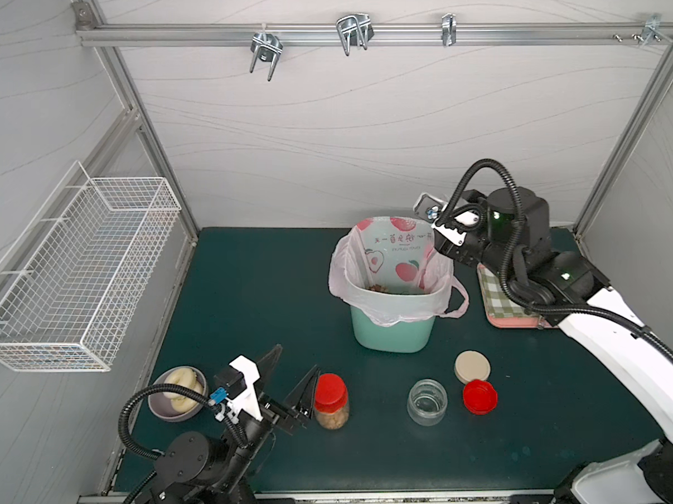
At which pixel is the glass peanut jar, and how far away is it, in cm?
(427, 399), 90.4 cm
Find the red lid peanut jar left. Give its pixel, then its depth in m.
(330, 401), 0.770 m
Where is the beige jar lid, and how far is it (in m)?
(471, 365), 0.942 m
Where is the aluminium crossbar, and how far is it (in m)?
(610, 34), 0.813 m
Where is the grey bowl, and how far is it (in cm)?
(162, 406), 85.4 cm
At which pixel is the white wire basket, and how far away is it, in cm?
(76, 288), 70.2 cm
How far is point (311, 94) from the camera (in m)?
0.94
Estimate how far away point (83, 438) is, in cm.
78.4
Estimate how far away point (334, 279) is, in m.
0.88
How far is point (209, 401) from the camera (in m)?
0.51
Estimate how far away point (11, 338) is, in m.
0.60
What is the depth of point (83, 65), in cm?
79.1
